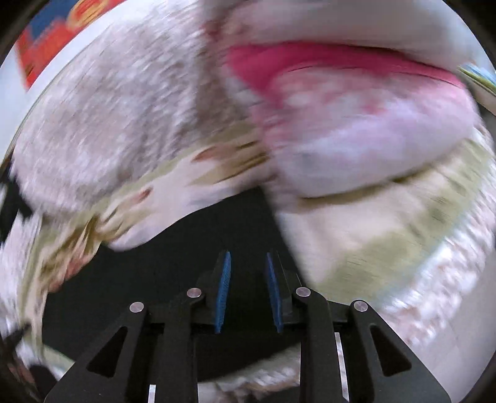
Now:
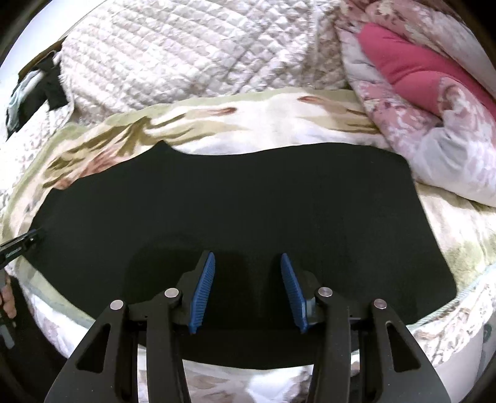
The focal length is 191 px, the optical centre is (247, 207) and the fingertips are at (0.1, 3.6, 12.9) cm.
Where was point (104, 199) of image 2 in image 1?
[83, 294]
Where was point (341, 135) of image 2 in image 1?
[224, 185]
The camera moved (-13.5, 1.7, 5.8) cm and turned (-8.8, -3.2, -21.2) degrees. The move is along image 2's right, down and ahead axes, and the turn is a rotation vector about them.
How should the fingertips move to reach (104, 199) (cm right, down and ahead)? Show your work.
Same point in image 1: (83, 294)
Lens distortion: too large to triangulate
Depth by eye ~ 19.5 cm
Right of the camera ~ -18.3 cm
Down from the camera ~ -1.1 cm
Offset = (right, down, depth) - fingertips = (-18.3, -1.1, 19.5) - (0.1, 3.6, 12.9) = (-18.4, -4.7, 6.6) cm
If I closed now, would that point be between the fingertips? no
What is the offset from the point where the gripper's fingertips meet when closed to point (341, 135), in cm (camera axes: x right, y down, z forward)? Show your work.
Same point in image 1: (224, 185)
Lens distortion: too large to triangulate
Depth by eye ~ 23.7 cm
Right of the camera ~ 13.6 cm
Down from the camera ~ -10.5 cm
Offset = (right, down, depth) - fingertips = (13.6, -10.5, 23.7) - (0.1, 3.6, 12.9) = (13.5, -14.1, 10.8) cm
If I closed now, would that point be between the fingertips? no
